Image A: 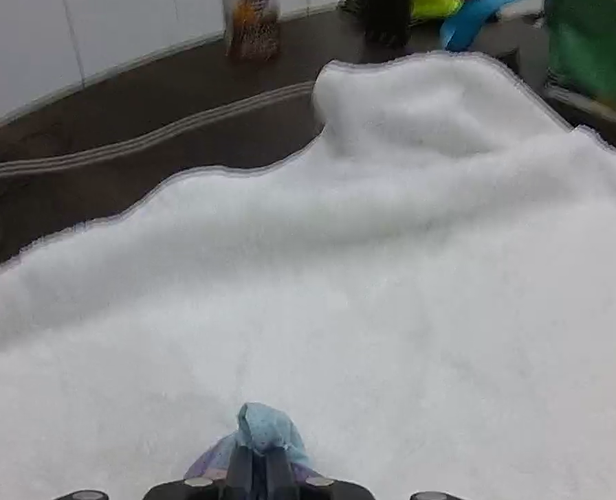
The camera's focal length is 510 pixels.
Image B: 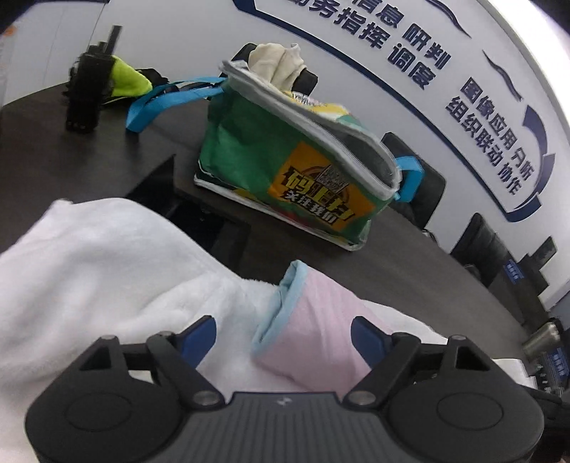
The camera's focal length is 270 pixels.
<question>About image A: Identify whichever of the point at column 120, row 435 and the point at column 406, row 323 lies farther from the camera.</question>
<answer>The point at column 406, row 323.</answer>
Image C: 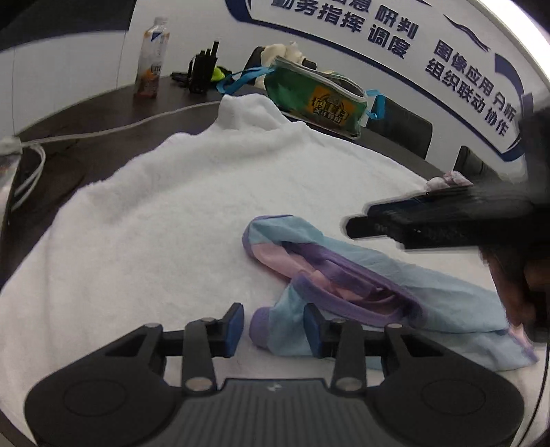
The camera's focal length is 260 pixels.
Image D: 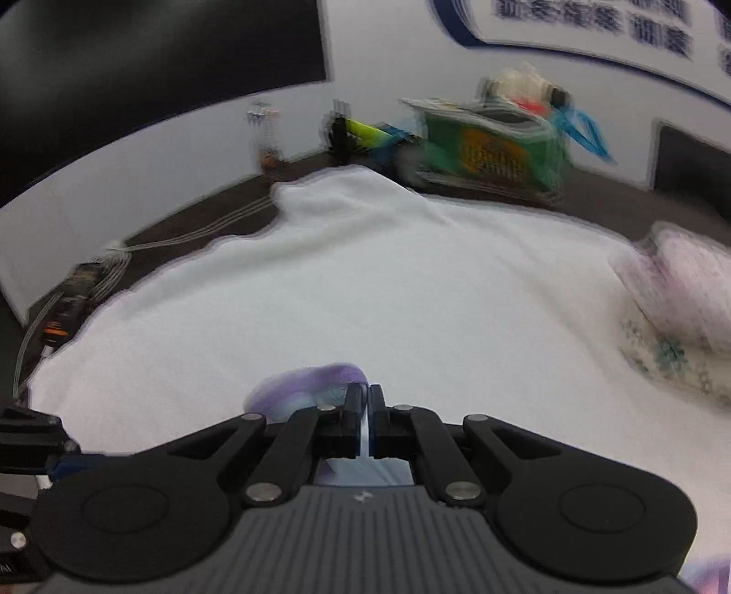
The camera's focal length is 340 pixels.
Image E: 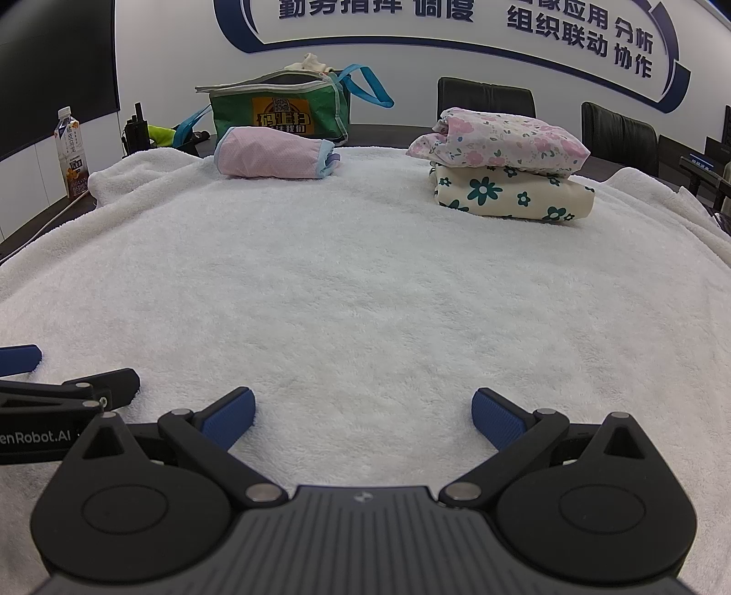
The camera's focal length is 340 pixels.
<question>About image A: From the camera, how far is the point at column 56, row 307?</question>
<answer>Estimated at 10.7 inches.</answer>
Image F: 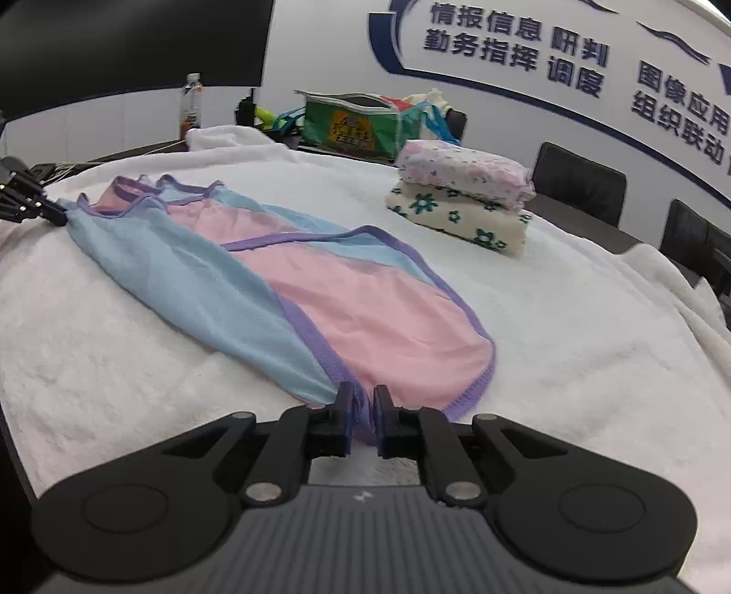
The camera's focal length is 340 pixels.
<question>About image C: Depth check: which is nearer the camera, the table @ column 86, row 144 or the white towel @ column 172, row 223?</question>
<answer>The white towel is the nearer one.</answer>
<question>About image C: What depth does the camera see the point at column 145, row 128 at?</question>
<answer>It's roughly 13.9 inches from the lens.</answer>
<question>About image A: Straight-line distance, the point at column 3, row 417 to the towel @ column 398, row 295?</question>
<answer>About 9.3 inches, straight-line.</answer>
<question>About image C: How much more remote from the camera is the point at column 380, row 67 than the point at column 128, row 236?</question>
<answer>Around 68.6 inches deeper.</answer>
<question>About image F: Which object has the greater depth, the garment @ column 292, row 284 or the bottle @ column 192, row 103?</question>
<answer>It would be the bottle.</answer>
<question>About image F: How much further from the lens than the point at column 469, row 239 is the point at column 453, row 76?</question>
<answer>The point at column 453, row 76 is farther by 68.4 inches.</answer>
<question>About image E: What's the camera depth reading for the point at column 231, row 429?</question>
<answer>The depth is 4.5 inches.</answer>
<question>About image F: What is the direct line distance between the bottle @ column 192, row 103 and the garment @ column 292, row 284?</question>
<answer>About 33.7 inches.</answer>
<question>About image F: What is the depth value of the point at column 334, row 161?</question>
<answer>Roughly 25.2 inches from the viewpoint.</answer>
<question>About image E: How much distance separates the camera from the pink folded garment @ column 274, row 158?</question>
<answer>That's 16.1 inches.</answer>
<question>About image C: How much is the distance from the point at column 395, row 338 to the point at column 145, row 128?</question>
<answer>Just about 17.4 inches.</answer>
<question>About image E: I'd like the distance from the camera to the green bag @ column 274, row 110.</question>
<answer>It's roughly 22.2 inches from the lens.</answer>
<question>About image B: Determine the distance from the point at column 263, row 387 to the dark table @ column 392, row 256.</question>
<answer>The distance is about 15.3 inches.</answer>
